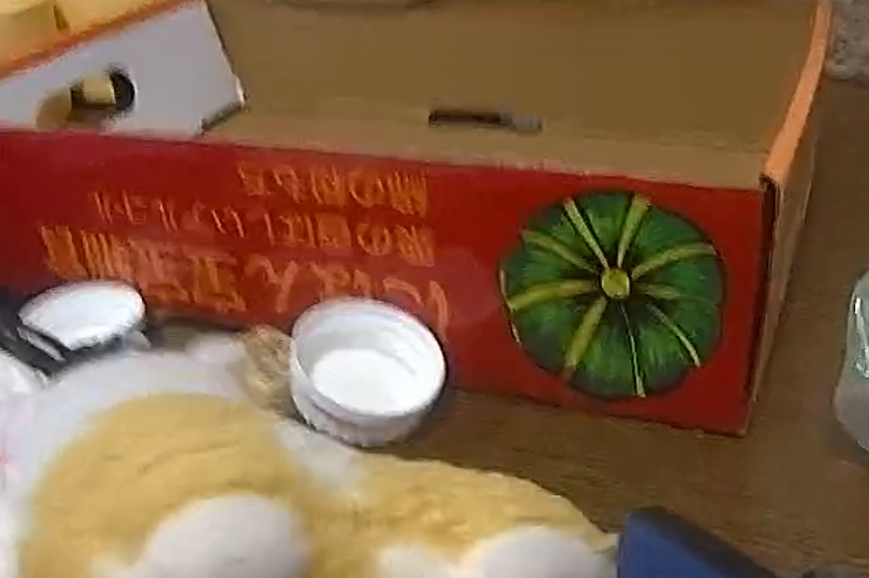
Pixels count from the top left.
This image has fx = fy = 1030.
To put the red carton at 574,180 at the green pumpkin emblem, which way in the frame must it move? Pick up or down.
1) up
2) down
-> 2) down
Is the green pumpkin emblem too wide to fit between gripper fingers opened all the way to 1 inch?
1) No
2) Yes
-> 2) Yes
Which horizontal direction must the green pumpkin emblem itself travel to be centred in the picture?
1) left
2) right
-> 1) left
